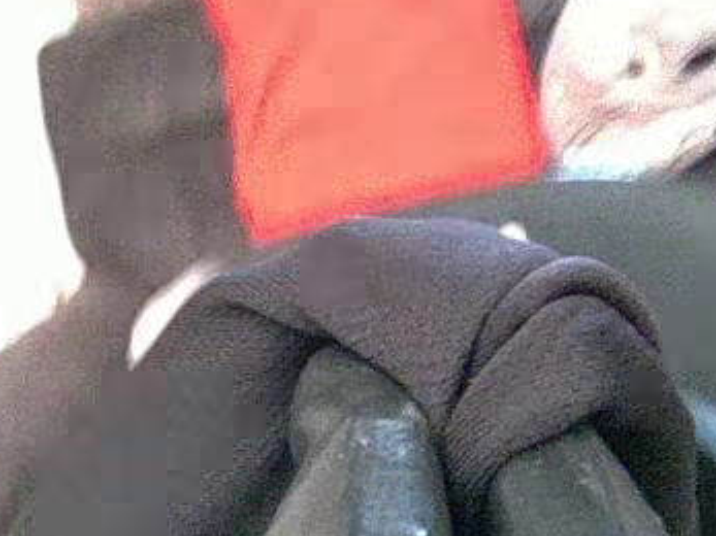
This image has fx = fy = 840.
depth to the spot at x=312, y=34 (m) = 0.999
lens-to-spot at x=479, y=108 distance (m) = 0.927
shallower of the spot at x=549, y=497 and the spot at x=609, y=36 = spot at x=549, y=497
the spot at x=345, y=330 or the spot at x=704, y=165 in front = spot at x=345, y=330
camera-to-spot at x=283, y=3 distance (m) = 1.018
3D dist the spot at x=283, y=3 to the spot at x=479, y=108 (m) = 0.280
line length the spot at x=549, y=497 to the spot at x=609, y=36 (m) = 0.875
